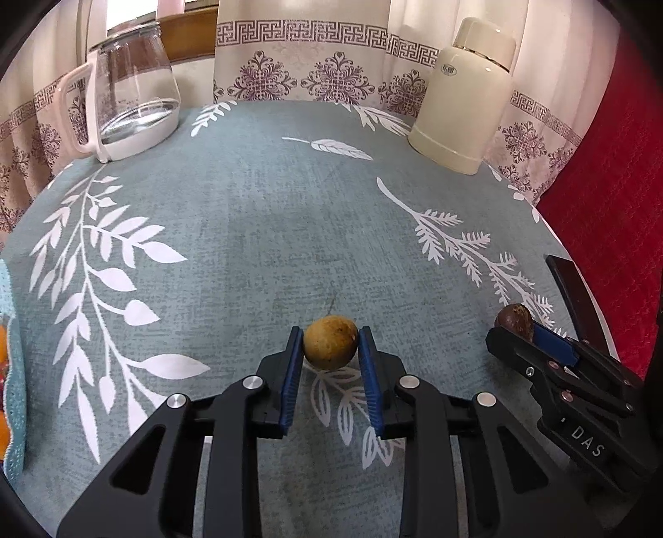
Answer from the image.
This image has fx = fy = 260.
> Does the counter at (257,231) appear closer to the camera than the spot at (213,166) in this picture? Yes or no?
Yes.
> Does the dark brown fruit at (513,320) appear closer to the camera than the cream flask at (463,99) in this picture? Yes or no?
Yes.
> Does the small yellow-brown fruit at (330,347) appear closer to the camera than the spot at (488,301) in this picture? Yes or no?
Yes.
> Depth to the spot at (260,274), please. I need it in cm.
Around 16.0 centimeters.
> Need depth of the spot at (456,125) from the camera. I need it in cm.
I'd estimate 27.4 centimeters.
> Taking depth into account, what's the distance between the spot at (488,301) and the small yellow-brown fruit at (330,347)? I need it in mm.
Looks like 143 millimeters.
